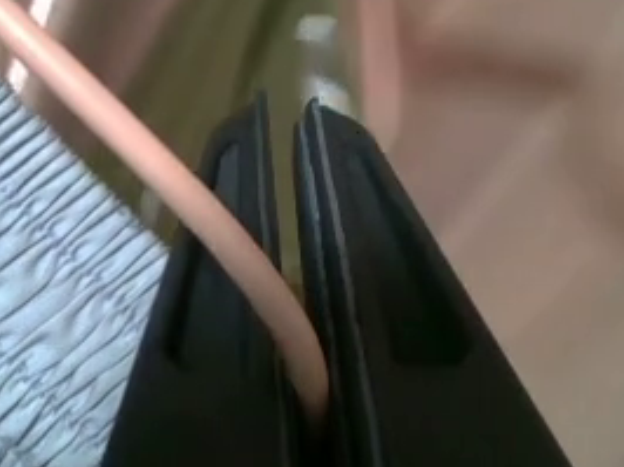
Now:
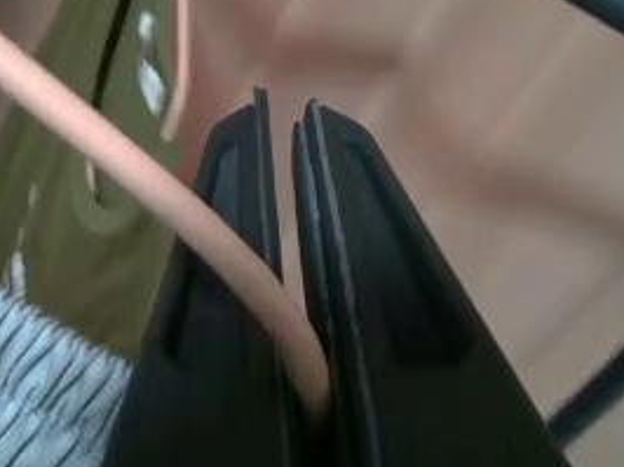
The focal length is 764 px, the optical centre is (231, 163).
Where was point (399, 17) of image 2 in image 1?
[582, 28]
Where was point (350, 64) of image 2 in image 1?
[514, 78]
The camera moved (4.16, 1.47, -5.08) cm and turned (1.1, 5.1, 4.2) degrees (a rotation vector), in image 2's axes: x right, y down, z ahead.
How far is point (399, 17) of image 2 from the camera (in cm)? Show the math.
In image 1: (582, 28)
Lens distortion: small
Without the rotation = (582, 28) rotated by (-1.1, -5.1, -4.2) degrees = (492, 26)
Shift in x = 492 - 399 = 93 px
Pixels from centre = 492 - 231 = 261 px
Depth = (focal length * move right - pixels from centre * move ahead) / shift = (764 * 4.16 - 261 * (-5.08)) / 93 = (3178.24 - (-1325.88)) / 93 = 4504.12 / 93 = 48.4 cm
